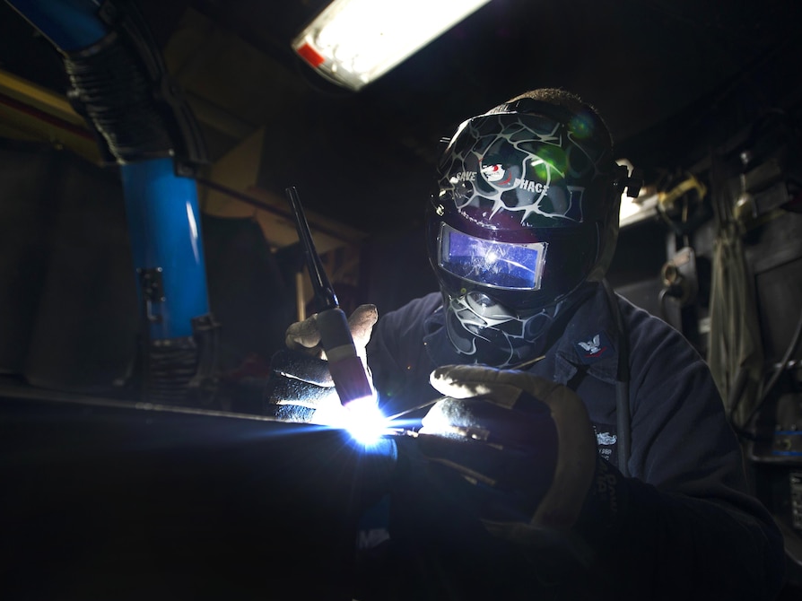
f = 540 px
Check which is bigger: the dark welding lens or the blue pipe near 167,242. Format: JSON

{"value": "blue pipe"}

how long is the welding helmet
Report lengths in cm. A rough figure will do. Format: JSON

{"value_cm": 33}

What's the depth of the dark welding lens in this frame in cm? A rough figure will do. Format: JSON

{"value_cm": 68}

